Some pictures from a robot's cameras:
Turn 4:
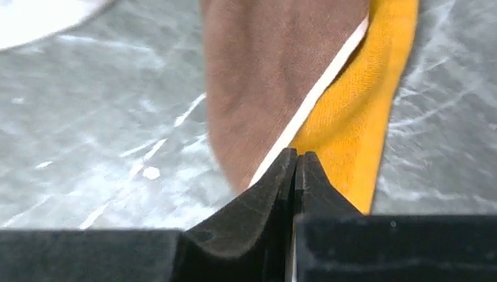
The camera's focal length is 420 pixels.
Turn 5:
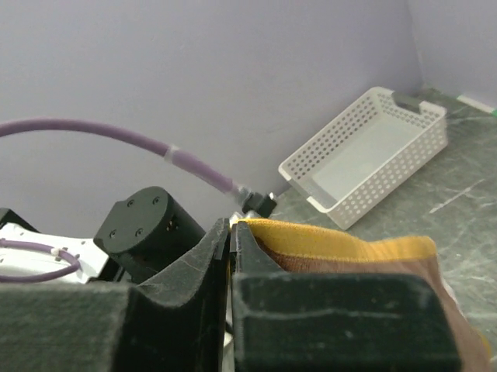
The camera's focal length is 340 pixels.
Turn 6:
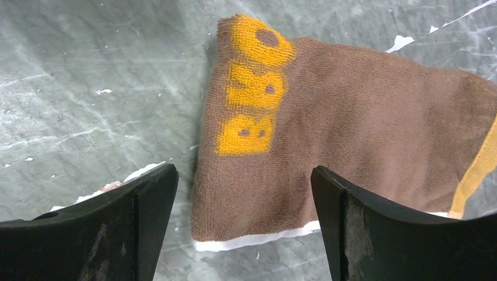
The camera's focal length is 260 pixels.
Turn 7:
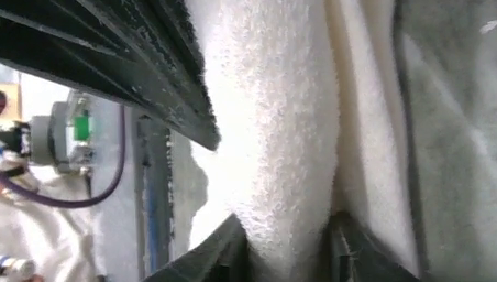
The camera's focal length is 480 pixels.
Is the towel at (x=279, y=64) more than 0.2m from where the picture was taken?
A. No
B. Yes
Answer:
A. No
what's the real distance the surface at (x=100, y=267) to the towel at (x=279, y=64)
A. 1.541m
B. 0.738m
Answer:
B. 0.738m
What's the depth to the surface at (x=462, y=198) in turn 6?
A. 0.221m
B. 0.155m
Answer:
A. 0.221m
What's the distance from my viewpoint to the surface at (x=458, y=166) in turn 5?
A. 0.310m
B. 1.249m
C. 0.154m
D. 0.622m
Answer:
D. 0.622m
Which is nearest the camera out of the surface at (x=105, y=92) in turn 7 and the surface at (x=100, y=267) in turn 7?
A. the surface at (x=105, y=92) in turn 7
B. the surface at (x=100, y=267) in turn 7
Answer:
A. the surface at (x=105, y=92) in turn 7
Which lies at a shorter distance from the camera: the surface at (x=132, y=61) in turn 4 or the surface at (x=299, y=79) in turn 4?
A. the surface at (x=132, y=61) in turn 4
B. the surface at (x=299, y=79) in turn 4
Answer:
B. the surface at (x=299, y=79) in turn 4
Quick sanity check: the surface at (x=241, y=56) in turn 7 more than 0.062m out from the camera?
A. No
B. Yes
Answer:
B. Yes
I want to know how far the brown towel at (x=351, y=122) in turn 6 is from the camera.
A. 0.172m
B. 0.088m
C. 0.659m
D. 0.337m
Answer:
A. 0.172m
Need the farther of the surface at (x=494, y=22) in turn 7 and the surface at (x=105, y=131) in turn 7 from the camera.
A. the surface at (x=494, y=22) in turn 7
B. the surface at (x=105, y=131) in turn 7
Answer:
B. the surface at (x=105, y=131) in turn 7
